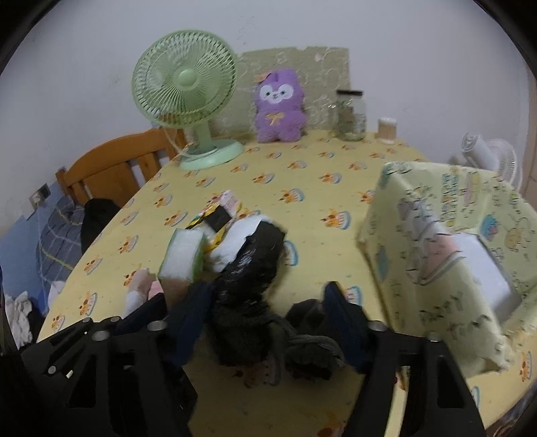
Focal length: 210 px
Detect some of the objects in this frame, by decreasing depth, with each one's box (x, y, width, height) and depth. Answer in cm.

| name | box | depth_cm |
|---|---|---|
| wooden chair | [56, 128, 130, 79] | 69.6 |
| purple plush toy | [255, 69, 51, 74] | 44.9 |
| glass jar | [336, 90, 31, 51] | 44.2 |
| green electric fan | [132, 30, 112, 140] | 27.5 |
| black plastic bag | [209, 221, 76, 145] | 11.3 |

